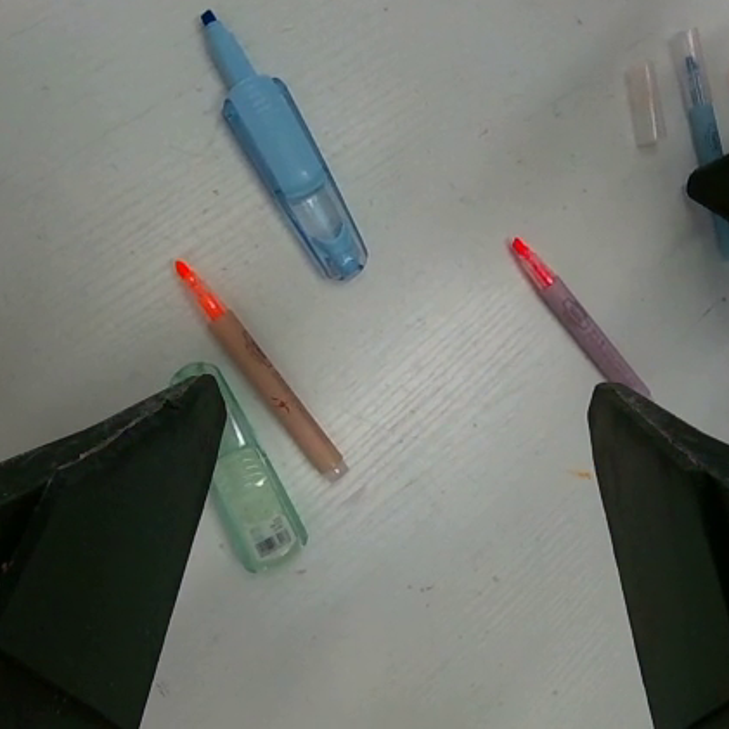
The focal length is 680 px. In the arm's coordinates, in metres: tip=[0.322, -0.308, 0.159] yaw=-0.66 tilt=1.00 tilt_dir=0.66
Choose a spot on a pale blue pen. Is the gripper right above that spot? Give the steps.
Pale blue pen: pixel (264, 118)
Where the gripper would land: (293, 381)
Error right in the image ≈ -0.016 m
Error up in the image ≈ 0.103 m
Image right, in the arm's axes = (cos(yaw), sin(yaw)) = (cos(-0.66), sin(-0.66)) = (0.790, -0.613)
Image up, in the arm's axes = (-sin(yaw), cos(yaw)) = (0.613, 0.790)
Move = error right * image right + error up * image up = -0.016 * (0.790, -0.613) + 0.103 * (0.613, 0.790) = (0.050, 0.091) m
New position = tip + move = (0.322, -0.308) + (0.050, 0.091) = (0.372, -0.217) m
Length of the move = sqrt(0.050^2 + 0.091^2) = 0.104 m
Lined up (within 0.02 m)? 0.104 >= 0.02, so no
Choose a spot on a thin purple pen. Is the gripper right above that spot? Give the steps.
Thin purple pen: pixel (549, 286)
Where the gripper would land: (293, 381)
Error right in the image ≈ 0.115 m
Error up in the image ≈ 0.043 m
Image right, in the arm's axes = (cos(yaw), sin(yaw)) = (cos(-0.66), sin(-0.66)) = (0.790, -0.613)
Image up, in the arm's axes = (-sin(yaw), cos(yaw)) = (0.613, 0.790)
Move = error right * image right + error up * image up = 0.115 * (0.790, -0.613) + 0.043 * (0.613, 0.790) = (0.117, -0.037) m
New position = tip + move = (0.322, -0.308) + (0.117, -0.037) = (0.439, -0.345) m
Length of the move = sqrt(0.117^2 + (-0.037)^2) = 0.123 m
Lined up (within 0.02 m)? 0.123 >= 0.02, so no
